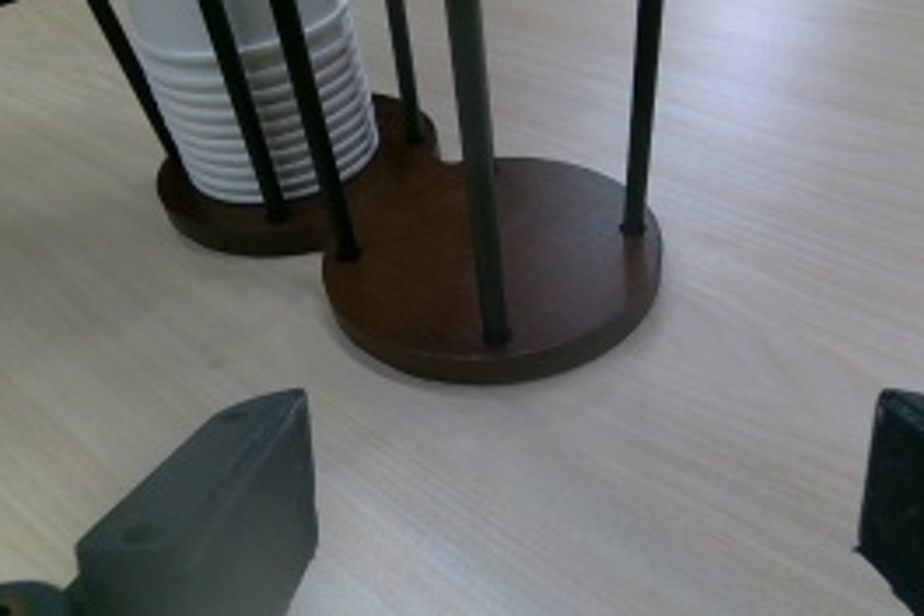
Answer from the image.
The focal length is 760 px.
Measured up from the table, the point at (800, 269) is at 0.0 centimetres.
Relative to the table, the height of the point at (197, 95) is 5.1 centimetres.
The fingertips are 6.4 centimetres off the table.
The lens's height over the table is 15.0 centimetres.
